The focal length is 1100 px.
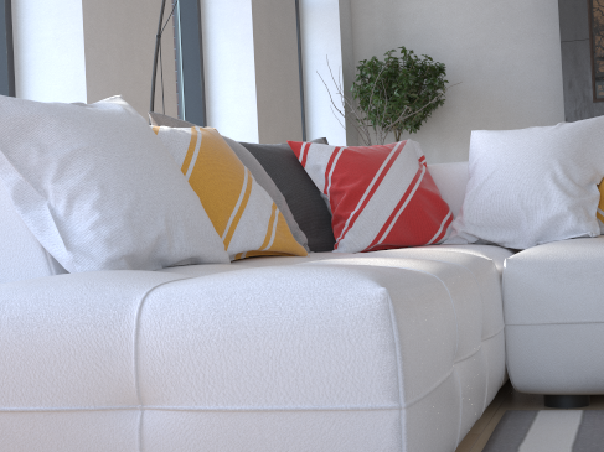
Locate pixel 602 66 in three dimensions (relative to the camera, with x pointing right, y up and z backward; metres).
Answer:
(2.34, 1.25, -8.62)

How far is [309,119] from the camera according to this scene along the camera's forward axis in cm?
917

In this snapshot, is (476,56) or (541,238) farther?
(476,56)

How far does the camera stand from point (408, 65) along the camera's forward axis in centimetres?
897

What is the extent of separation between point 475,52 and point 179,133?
6.77 meters

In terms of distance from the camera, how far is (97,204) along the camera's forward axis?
2.24m

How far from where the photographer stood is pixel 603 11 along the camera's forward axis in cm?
862

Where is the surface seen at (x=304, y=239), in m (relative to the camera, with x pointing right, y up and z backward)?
(0.01, -0.04, -3.32)

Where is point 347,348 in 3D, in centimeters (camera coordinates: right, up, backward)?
(7, -18, -159)

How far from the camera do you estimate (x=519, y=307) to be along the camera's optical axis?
2.85 metres

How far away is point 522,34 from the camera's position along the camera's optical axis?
29.9 feet

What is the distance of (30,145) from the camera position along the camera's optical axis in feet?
7.46

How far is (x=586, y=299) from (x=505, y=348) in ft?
0.80

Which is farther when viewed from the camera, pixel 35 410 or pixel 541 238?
pixel 541 238

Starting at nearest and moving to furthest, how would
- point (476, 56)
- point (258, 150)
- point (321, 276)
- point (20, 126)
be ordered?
point (321, 276) < point (20, 126) < point (258, 150) < point (476, 56)

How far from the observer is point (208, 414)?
164 cm

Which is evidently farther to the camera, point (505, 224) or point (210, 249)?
point (505, 224)

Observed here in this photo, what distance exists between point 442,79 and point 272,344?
7.56m

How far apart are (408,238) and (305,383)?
1979 mm

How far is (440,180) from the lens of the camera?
3835mm

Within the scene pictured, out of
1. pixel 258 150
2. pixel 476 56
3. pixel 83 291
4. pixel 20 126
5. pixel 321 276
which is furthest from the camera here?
pixel 476 56

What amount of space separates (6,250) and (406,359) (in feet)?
3.56

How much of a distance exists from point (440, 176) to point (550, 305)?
1097 millimetres
